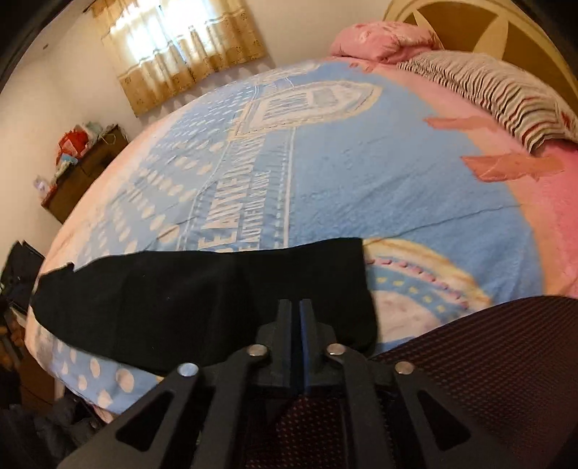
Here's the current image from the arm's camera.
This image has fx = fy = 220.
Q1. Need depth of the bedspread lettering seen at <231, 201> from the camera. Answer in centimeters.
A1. 25.0 centimeters

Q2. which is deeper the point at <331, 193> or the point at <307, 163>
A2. the point at <307, 163>

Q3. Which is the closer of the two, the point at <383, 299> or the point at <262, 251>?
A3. the point at <383, 299>

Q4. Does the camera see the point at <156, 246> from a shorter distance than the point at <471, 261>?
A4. no

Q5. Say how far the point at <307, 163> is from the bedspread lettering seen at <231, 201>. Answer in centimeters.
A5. 10.2 centimeters

